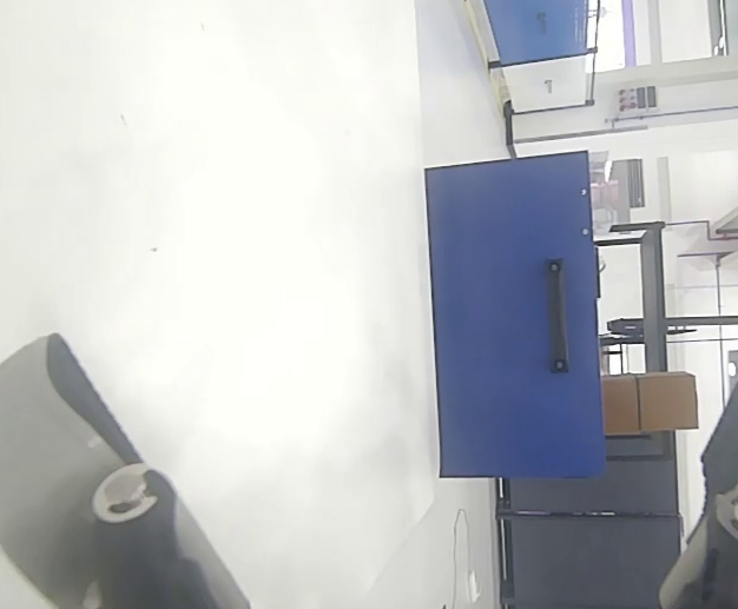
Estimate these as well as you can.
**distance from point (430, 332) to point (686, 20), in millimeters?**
6943 millimeters

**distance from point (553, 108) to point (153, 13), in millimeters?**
6431 millimeters

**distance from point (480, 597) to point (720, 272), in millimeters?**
5422 millimeters

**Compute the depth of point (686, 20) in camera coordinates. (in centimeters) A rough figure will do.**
583 centimeters

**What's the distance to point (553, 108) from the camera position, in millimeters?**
5993 millimeters

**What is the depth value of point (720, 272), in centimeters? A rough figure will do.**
675 centimeters

